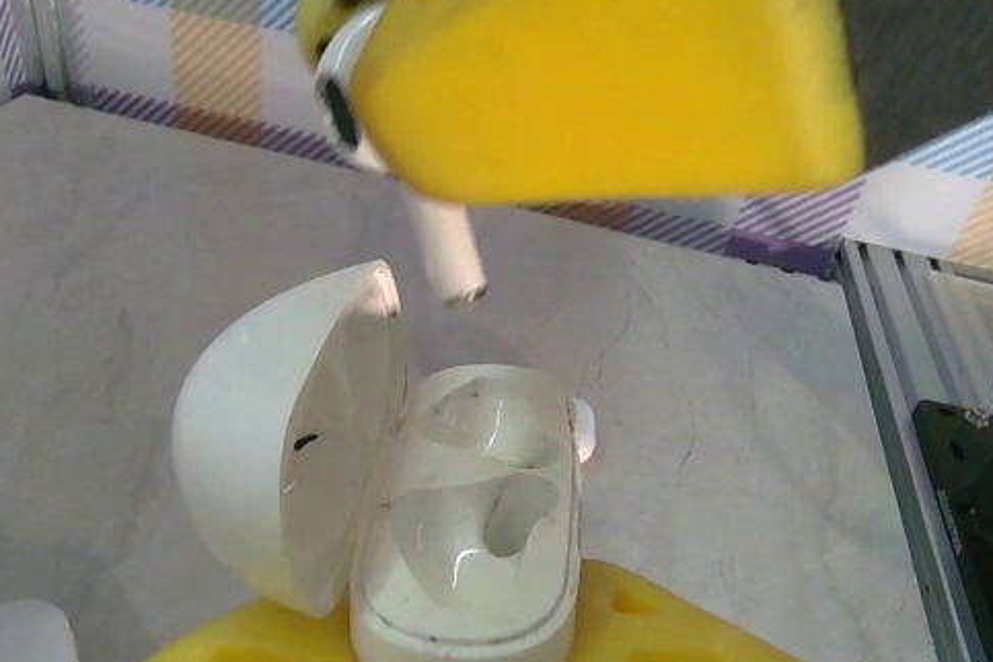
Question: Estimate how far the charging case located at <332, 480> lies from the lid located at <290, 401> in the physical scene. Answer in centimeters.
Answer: 1.0 cm.

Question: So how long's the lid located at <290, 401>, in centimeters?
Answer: 3.1 cm.

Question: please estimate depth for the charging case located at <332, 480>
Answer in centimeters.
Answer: 7.1 cm.

